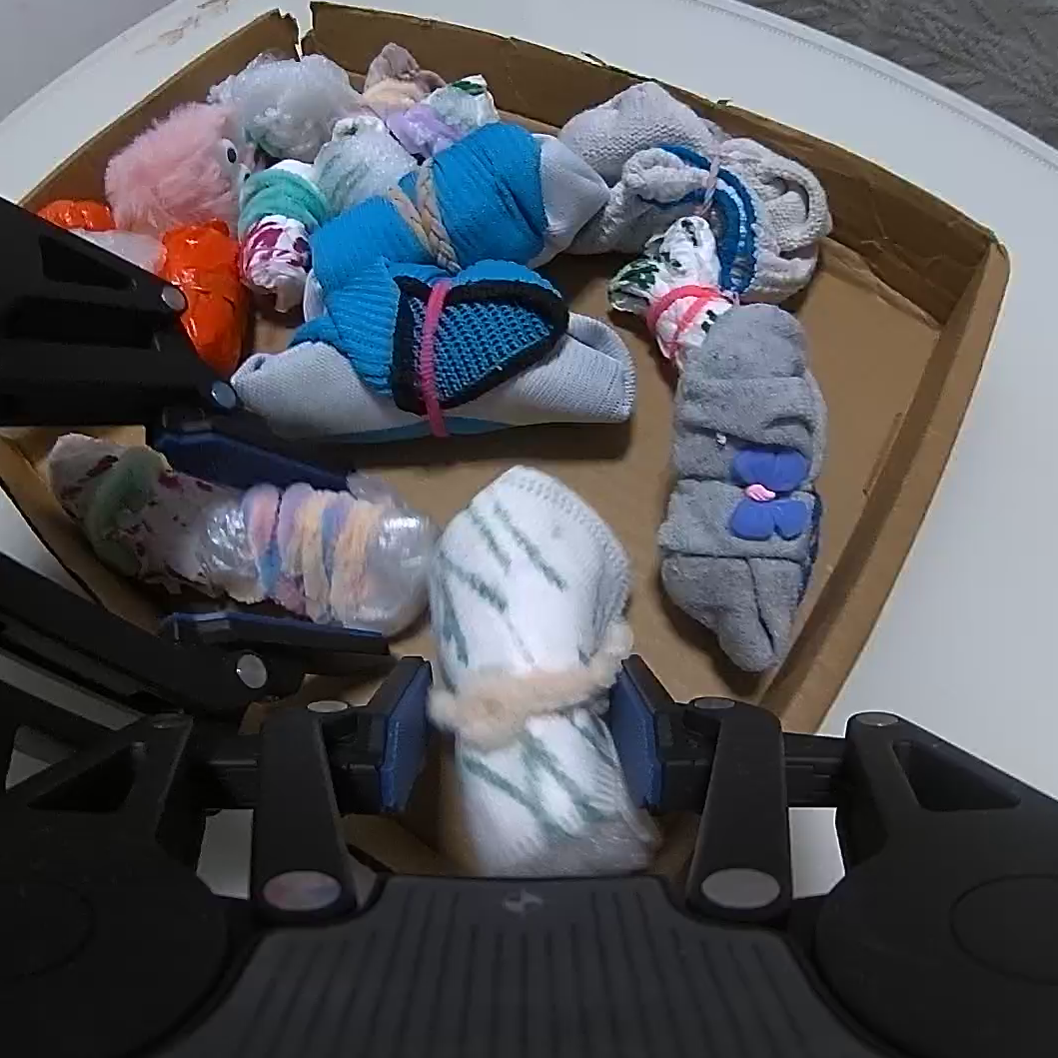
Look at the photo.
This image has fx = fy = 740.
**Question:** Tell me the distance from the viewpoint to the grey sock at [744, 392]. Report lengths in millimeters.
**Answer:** It's 148 mm away.

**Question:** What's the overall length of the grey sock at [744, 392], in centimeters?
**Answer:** close to 7.9 cm

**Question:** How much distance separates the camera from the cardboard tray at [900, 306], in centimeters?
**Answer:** Looks like 22.4 cm.

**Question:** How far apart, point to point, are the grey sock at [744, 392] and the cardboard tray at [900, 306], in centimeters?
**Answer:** 12.0 cm

